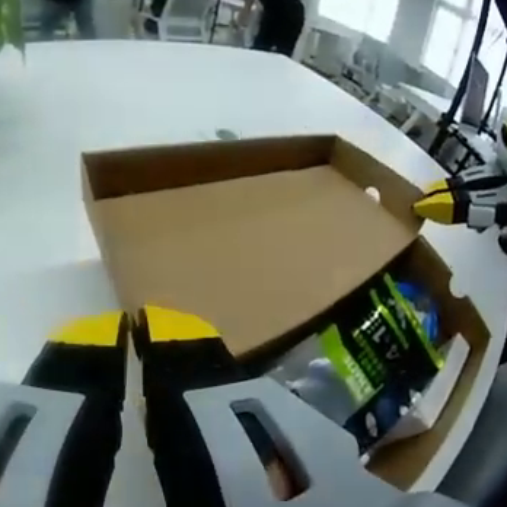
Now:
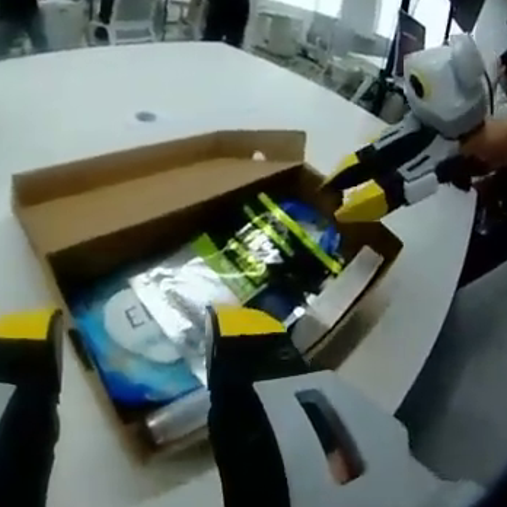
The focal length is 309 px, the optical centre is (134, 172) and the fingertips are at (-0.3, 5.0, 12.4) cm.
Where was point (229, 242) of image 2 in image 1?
[354, 333]
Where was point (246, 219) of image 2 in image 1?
[371, 304]
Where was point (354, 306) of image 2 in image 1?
[447, 406]
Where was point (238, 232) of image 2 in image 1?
[364, 323]
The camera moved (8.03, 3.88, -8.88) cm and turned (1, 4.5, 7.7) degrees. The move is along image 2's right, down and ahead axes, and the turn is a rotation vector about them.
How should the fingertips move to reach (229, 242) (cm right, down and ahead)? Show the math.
Same point in image 1: (354, 333)
Lens distortion: too large to triangulate
Depth ~ 26.2 cm
Right of the camera ~ 8.4 cm
Down from the camera ~ 6.2 cm
Offset = (right, down, depth) - fingertips = (8.4, 6.2, 26.2) - (-0.3, 5.0, 12.4) = (8.7, 1.2, 13.8) cm
Between the fingers? no
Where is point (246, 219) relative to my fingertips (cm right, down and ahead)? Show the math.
Same point in image 1: (371, 304)
Lens distortion: too large to triangulate
Depth ~ 27.6 cm
Right of the camera ~ 10.6 cm
Down from the camera ~ 4.4 cm
Offset = (right, down, depth) - fingertips = (10.6, 4.4, 27.6) - (-0.3, 5.0, 12.4) = (10.9, -0.6, 15.2) cm
Between the fingers? no
